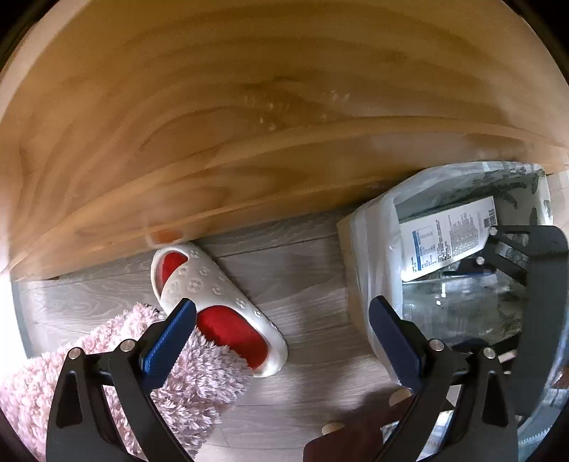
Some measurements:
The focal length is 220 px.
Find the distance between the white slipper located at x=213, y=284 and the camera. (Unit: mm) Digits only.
214
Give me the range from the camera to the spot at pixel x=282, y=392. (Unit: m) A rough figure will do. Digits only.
0.25
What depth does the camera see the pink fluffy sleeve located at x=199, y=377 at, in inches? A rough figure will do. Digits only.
5
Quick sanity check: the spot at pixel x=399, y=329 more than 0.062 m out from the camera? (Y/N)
Y
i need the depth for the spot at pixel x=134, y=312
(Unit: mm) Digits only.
126
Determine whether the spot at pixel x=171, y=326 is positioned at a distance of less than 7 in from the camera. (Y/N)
Y
